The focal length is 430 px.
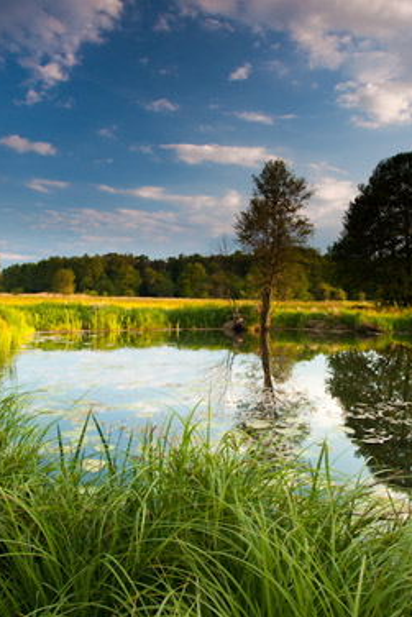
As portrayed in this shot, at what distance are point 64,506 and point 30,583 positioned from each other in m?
0.40

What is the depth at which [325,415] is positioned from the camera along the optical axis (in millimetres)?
6632

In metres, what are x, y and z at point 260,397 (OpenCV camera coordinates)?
(0.97, 1.61, 7.82)

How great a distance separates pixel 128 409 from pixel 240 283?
784 inches

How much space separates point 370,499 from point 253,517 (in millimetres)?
1110

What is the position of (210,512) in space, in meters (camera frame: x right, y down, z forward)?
(0.02, 1.04, 2.21)

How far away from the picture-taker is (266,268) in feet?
80.2

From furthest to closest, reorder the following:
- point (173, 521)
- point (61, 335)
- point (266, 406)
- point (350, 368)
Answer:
1. point (61, 335)
2. point (350, 368)
3. point (266, 406)
4. point (173, 521)

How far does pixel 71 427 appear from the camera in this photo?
5.28 meters

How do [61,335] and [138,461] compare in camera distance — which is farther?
[61,335]

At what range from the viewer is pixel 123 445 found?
4662 millimetres

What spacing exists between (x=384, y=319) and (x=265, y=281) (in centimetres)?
717

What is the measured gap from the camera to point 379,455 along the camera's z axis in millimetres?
4972

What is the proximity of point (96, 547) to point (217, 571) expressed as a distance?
0.62 metres

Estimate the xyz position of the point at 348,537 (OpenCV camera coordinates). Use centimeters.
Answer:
(73, 117, 225)

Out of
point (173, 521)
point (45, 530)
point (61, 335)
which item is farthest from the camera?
point (61, 335)

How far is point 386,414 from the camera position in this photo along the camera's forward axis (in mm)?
6814

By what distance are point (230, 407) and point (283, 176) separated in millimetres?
21049

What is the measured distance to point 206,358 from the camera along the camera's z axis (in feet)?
42.7

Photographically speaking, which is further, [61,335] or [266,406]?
[61,335]

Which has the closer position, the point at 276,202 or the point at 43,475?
the point at 43,475

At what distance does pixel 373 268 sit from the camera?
1098 inches

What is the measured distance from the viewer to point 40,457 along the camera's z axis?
124 inches
